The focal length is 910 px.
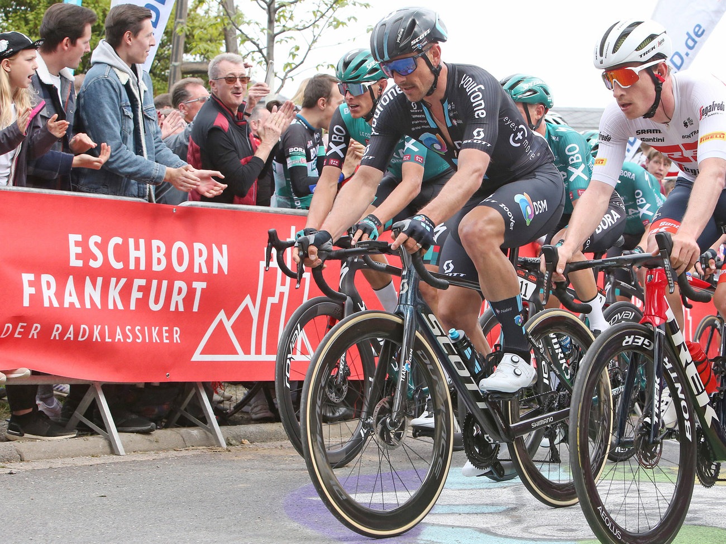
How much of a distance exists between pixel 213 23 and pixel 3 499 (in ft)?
59.5

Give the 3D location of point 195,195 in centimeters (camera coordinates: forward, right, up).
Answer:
(717, -131, 60)

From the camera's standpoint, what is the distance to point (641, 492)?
4.00m

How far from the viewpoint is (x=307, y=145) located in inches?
292

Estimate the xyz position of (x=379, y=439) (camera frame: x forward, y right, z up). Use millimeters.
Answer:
(3918, 71, -718)

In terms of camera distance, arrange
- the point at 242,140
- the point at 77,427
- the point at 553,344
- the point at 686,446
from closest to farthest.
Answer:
the point at 686,446 < the point at 553,344 < the point at 77,427 < the point at 242,140

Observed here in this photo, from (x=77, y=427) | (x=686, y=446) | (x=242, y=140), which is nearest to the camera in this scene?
(x=686, y=446)

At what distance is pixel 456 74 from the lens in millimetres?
4391

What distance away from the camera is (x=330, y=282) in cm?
707

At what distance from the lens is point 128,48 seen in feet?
21.5

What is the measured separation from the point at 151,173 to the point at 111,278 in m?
0.82

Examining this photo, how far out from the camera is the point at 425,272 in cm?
388

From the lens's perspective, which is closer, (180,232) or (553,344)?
(553,344)

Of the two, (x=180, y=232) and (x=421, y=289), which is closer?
(x=421, y=289)

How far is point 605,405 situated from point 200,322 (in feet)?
10.4

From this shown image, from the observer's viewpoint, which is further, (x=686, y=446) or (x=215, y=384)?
(x=215, y=384)

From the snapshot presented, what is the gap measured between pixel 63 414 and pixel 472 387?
3152mm

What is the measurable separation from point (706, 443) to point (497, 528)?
1.00 metres

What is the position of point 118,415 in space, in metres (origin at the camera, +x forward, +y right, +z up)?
(6.13, -1.64, -0.96)

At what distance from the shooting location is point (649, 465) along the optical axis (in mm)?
3805

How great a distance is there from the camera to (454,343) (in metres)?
4.21

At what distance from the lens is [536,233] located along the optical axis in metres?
4.66

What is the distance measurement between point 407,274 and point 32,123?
3.17 metres
